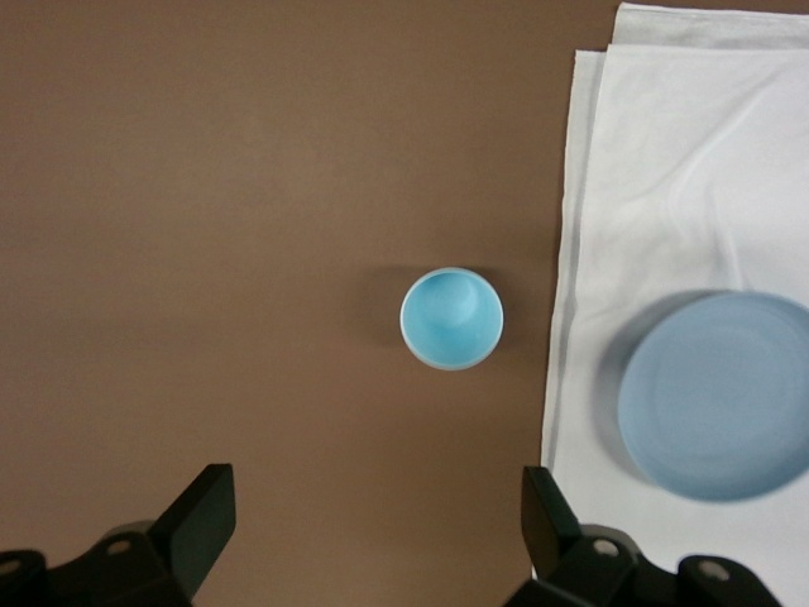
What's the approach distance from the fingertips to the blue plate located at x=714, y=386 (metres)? 0.276m from the fingertips.
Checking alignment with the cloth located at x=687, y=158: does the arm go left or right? The answer is right.
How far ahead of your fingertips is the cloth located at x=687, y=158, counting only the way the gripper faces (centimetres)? 26.1cm in the pointing direction.
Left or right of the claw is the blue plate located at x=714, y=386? Right.
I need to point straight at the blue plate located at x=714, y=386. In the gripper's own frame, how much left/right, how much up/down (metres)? Move the gripper 0.288m to the right and 0.032m down.
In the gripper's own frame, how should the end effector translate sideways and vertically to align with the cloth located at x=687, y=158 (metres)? The in-plane displacement from the gripper axis to the cloth located at x=687, y=158 amounts to 0.244m to the right and 0.166m up.
